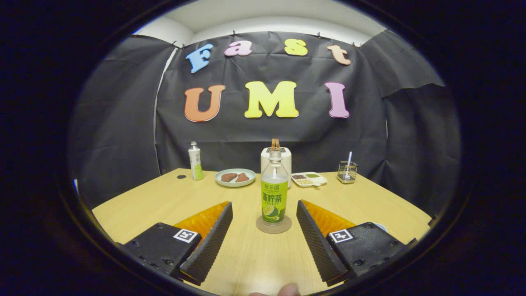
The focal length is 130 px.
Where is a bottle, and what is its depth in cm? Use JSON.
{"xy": [274, 190], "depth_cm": 27.1}
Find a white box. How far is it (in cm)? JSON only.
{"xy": [285, 160], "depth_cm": 50.3}
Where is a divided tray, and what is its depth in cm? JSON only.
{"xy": [309, 179], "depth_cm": 58.7}
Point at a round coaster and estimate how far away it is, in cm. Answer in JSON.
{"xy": [273, 225], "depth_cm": 28.9}
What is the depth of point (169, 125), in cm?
74.2
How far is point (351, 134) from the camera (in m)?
0.761
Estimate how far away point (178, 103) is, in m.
0.743
